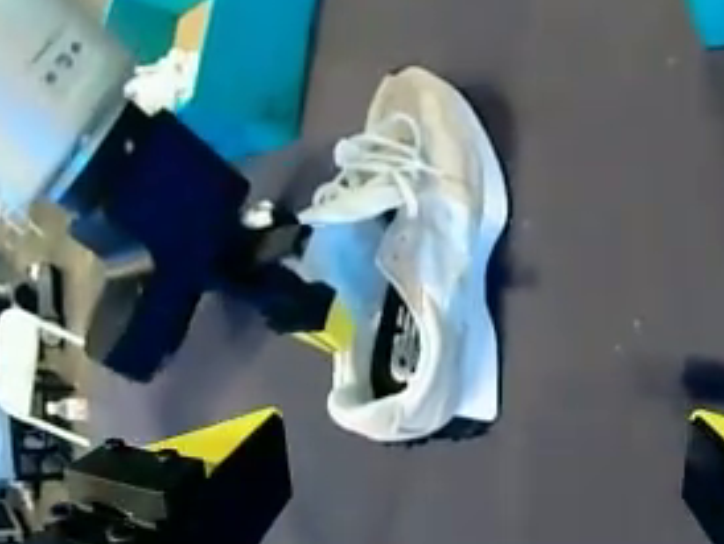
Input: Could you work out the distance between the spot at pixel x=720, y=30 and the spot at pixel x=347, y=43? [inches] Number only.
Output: 14.9
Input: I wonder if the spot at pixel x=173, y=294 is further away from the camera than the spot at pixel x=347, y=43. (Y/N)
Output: N.
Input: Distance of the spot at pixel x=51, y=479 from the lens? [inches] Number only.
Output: 120.3
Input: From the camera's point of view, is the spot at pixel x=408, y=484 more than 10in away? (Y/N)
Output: Y.
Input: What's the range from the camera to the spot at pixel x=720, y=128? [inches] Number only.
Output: 12.0
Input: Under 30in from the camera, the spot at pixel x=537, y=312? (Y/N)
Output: Y.
